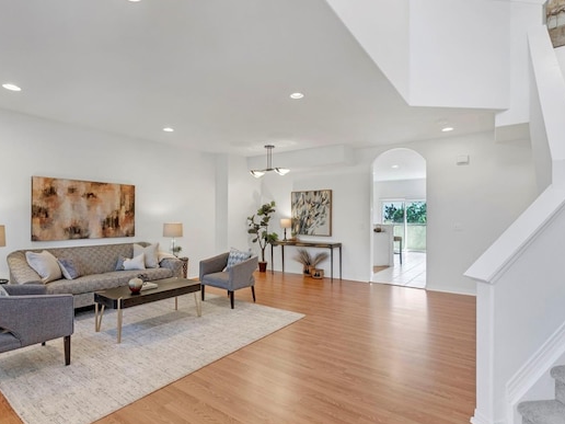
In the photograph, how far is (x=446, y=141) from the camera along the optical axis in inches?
231

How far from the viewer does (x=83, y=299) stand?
156 inches

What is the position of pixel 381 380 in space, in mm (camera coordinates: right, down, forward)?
(820, 1409, 2600)

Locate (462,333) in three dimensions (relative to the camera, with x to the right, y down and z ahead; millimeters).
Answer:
(2090, 1419, 3697)

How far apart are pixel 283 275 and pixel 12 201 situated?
522cm

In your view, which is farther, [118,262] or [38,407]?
[118,262]

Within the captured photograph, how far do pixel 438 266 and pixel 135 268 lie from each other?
5.40m

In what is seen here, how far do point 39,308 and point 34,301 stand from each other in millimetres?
76

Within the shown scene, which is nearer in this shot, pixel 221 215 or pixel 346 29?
pixel 346 29

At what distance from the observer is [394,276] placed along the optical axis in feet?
23.6

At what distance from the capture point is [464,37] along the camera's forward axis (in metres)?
3.97

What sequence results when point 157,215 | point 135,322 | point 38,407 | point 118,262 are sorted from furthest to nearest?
point 157,215
point 118,262
point 135,322
point 38,407

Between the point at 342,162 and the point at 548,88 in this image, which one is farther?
the point at 342,162

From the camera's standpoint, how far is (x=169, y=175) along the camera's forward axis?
6366 mm

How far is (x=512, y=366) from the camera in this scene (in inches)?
79.4

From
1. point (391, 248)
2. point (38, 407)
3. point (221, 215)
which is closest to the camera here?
point (38, 407)

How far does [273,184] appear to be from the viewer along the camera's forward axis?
26.6ft

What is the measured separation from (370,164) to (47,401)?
248 inches

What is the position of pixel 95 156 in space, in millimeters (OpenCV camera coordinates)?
(-3265, -975, 5183)

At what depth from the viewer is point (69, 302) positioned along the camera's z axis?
2676 mm

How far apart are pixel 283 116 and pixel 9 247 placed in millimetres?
4363

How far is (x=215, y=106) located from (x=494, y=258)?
3.49m

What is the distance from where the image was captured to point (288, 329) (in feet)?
12.3
